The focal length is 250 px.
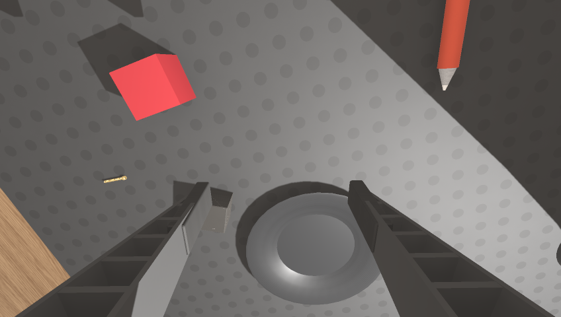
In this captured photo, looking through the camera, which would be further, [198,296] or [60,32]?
[198,296]

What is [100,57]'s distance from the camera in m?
0.25

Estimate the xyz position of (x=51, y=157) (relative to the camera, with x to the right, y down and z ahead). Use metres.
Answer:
(-0.269, -0.001, 0.288)

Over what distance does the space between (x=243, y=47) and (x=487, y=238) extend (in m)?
0.39

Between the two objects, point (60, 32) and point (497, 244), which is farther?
point (497, 244)

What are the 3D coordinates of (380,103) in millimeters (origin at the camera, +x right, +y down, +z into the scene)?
(106, -59, 260)

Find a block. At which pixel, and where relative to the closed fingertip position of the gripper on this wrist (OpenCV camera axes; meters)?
(153, 84), offset (-0.111, -0.081, 0.093)

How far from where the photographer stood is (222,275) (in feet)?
1.16

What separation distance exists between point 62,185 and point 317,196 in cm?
31.2

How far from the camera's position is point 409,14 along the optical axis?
23.0 centimetres

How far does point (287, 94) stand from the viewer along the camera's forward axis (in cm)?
25.8

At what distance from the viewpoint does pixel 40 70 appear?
0.25 metres

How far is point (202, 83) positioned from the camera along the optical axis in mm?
255

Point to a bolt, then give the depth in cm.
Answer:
(116,179), 29.4 cm

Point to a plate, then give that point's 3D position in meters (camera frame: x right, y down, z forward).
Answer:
(311, 250), at (0.041, 0.124, 0.330)

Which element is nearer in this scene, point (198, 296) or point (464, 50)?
point (464, 50)

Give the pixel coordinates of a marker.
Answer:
(452, 39)

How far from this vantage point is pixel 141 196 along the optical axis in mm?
306

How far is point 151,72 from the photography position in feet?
0.69

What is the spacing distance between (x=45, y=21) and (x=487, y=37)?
1.392 ft

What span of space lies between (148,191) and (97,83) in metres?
0.13
